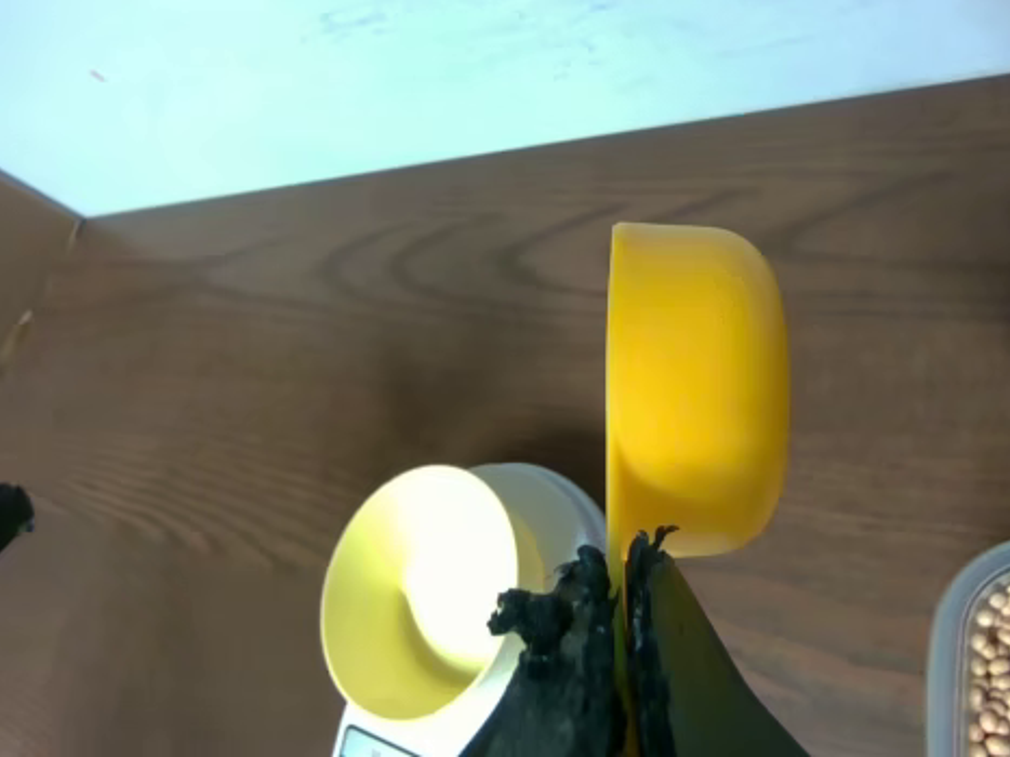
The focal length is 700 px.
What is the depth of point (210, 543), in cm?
53.5
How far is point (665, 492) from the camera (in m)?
0.106
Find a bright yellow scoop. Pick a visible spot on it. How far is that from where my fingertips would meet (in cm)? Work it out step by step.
Where the fingertips would meet: at (597, 622), depth ≈ 9.5 cm
Bright yellow scoop: at (695, 331), depth ≈ 11.0 cm
Forward = object depth - fingertip depth = 11.0 - 9.5 = 1.5 cm
Right of the fingertips ≈ 1.5 cm
Down from the fingertips ≈ -4.0 cm
Distance = √(forward² + right² + down²) = √(1.5² + 1.5² + (-4.0)²) = 4.5 cm
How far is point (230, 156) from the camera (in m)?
0.667
